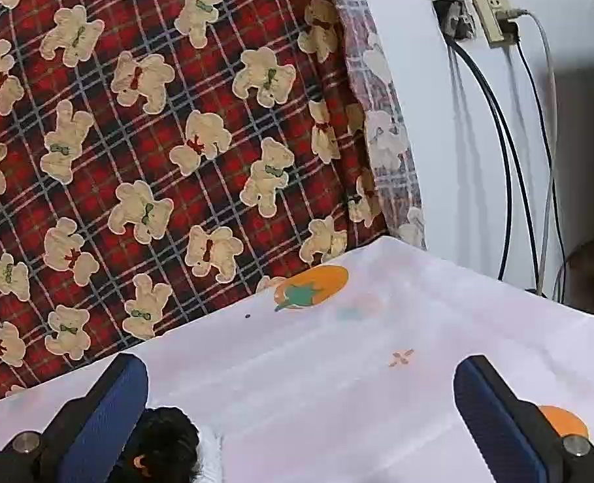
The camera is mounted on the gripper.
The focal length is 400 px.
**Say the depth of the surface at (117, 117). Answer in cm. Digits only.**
37.8

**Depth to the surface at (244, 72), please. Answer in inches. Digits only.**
16.6

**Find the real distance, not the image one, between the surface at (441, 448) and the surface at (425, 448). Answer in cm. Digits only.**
0.9

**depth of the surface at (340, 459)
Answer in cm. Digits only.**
21.1

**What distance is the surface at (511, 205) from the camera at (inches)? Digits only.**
23.4

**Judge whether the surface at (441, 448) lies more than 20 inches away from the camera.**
no

